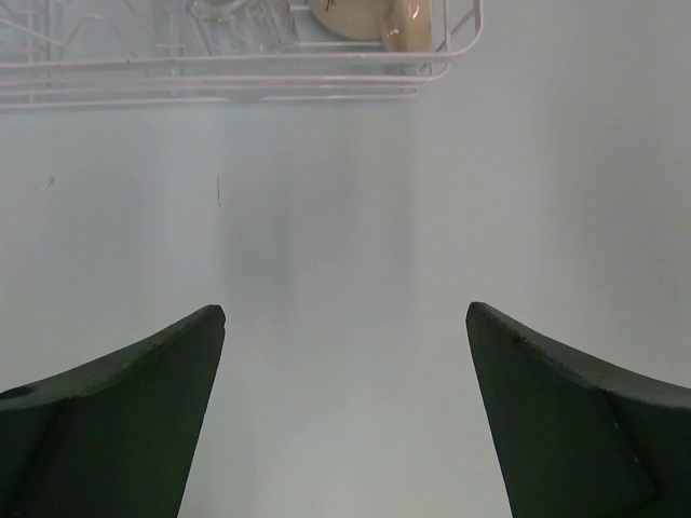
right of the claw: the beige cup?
yes
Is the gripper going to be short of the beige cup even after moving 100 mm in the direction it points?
yes
